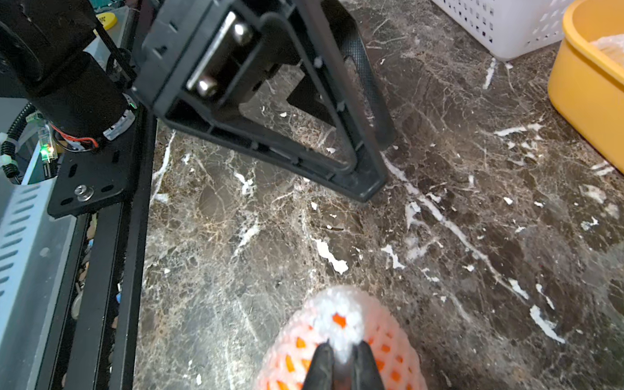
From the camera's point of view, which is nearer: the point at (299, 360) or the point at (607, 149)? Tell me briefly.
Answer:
That would be the point at (299, 360).
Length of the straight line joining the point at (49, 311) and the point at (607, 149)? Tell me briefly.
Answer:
My estimate is 41.7 cm.
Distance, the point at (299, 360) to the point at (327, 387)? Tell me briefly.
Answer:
~2.5 cm
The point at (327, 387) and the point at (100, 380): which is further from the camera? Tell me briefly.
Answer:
The point at (100, 380).
